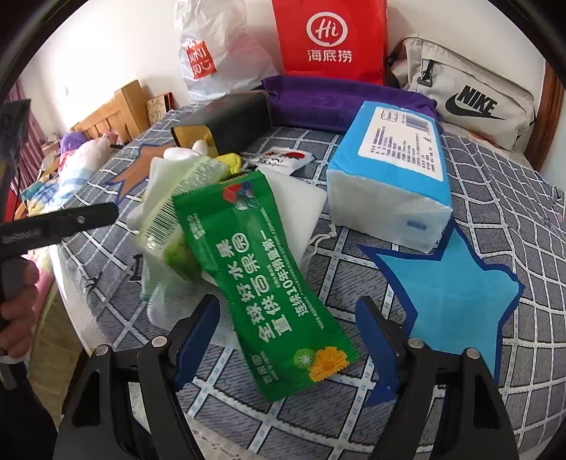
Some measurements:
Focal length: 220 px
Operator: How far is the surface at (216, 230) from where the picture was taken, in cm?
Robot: 11.0 cm
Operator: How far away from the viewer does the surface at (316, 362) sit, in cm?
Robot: 10.0 cm
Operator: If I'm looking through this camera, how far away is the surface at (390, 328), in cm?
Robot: 7.7 cm
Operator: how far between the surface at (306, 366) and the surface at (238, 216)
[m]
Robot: 0.087 m
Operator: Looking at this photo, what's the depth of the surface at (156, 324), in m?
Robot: 0.129 m
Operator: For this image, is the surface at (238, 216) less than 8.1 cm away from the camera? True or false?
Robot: false
